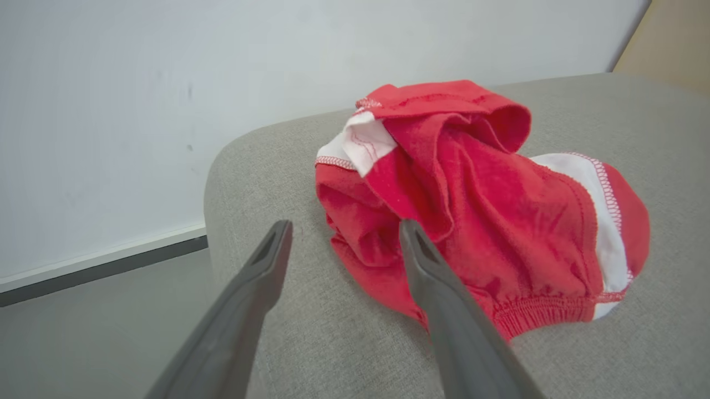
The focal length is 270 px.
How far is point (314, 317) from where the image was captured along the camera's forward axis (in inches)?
6.63

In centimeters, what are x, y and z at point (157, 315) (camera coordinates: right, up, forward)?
(-36.5, -18.1, 48.2)

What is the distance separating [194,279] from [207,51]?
41.0cm

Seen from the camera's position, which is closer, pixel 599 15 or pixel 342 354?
pixel 342 354

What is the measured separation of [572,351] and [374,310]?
0.11m

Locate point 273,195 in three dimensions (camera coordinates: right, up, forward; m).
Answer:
(-0.073, 0.018, 0.237)

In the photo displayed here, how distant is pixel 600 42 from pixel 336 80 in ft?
2.29

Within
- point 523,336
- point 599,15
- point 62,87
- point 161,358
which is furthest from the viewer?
point 599,15

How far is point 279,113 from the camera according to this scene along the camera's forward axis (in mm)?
480

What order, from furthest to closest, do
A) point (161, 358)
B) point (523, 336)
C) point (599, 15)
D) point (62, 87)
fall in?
point (599, 15), point (161, 358), point (62, 87), point (523, 336)

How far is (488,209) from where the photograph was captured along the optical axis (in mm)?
146

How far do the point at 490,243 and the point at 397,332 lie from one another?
7.2 centimetres

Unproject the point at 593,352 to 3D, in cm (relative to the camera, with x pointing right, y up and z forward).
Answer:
(12.5, -7.2, 13.7)

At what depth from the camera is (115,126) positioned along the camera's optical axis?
396 mm

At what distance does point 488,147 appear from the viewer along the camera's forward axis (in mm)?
154

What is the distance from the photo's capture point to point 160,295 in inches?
19.98

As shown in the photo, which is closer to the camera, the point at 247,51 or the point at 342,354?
the point at 342,354

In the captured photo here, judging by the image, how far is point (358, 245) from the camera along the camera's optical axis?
16.3cm

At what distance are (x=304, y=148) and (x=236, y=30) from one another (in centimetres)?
25.1

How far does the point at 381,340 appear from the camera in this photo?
15.1 centimetres

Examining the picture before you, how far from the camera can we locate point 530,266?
0.478 ft

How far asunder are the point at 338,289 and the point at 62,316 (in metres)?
0.62

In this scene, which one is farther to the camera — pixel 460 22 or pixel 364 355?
pixel 460 22
